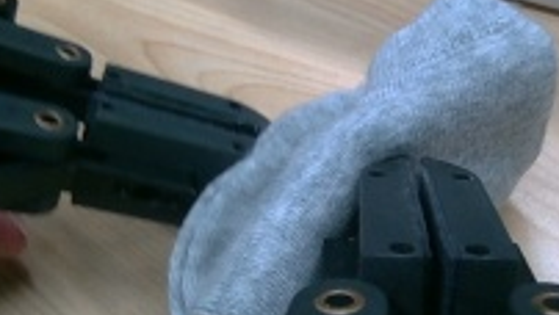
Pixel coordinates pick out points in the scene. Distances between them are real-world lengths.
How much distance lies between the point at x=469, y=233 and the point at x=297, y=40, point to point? 0.137 m.
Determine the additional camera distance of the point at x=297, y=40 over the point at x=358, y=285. 0.130 m.
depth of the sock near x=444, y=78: 0.087 m.
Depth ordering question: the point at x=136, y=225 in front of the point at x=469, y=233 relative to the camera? No.
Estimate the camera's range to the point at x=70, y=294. 0.155 m.
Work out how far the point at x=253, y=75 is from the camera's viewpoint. 0.191 m.
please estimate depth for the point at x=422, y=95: 0.087 m.
